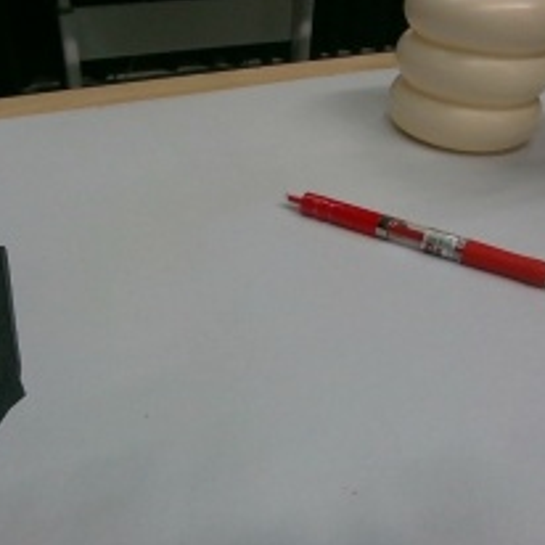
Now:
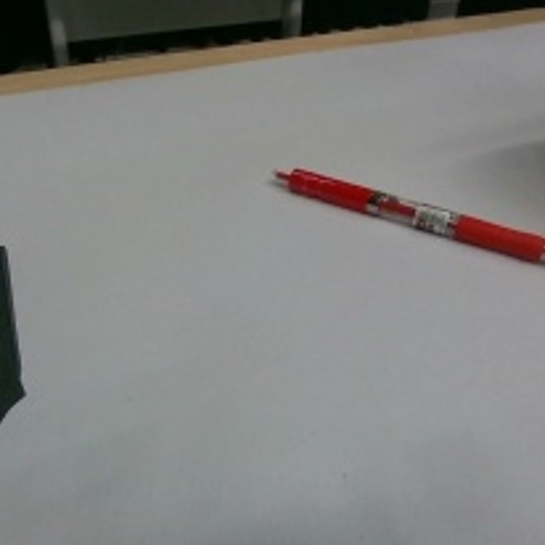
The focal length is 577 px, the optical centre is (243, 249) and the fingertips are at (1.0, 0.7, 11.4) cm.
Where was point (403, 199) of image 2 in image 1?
[411, 223]
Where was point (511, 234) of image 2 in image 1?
[516, 258]
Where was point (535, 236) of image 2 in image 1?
[540, 261]
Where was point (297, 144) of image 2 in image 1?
[308, 168]
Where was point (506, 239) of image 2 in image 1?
[512, 263]
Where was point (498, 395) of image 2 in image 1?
[503, 415]
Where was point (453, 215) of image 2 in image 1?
[459, 239]
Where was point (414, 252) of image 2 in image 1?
[422, 275]
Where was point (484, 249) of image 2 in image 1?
[490, 273]
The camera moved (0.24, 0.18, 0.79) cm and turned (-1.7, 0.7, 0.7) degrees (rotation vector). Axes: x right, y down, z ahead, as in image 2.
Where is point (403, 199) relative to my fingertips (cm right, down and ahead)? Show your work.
Same point in image 1: (411, 223)
Lens distortion: small
Corrected for the turn = (411, 223) rotated by (1.7, -0.7, -0.7) degrees = (403, 204)
Parallax in y = 204 - 199 = 5 px, too small to triangulate
Estimated depth ≈ 28.2 cm
Right of the camera = (x - centre x) * depth / focal length = (403 - 243) * 28.2 / 577 = 7.8 cm
Down from the camera = (y - centre y) * depth / focal length = (199 - 249) * 28.2 / 577 = -2.4 cm
From the fingertips = (right, down, depth) - fingertips = (7.8, -2.4, 28.2) - (1.0, 0.7, 11.4) = (6.8, -3.1, 16.8) cm
Between the fingers? no
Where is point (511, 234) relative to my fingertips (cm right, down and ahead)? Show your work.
Same point in image 1: (516, 258)
Lens distortion: small
Corrected for the turn = (516, 258) rotated by (1.7, -0.7, -0.7) degrees = (507, 238)
Parallax in x = 507 - 511 = -4 px, too small to triangulate
Estimated depth ≈ 26.1 cm
Right of the camera = (x - centre x) * depth / focal length = (511 - 243) * 26.1 / 577 = 12.1 cm
Down from the camera = (y - centre y) * depth / focal length = (234 - 249) * 26.1 / 577 = -0.7 cm
From the fingertips = (right, down, depth) - fingertips = (12.1, -0.7, 26.1) - (1.0, 0.7, 11.4) = (11.1, -1.4, 14.7) cm
Between the fingers? no
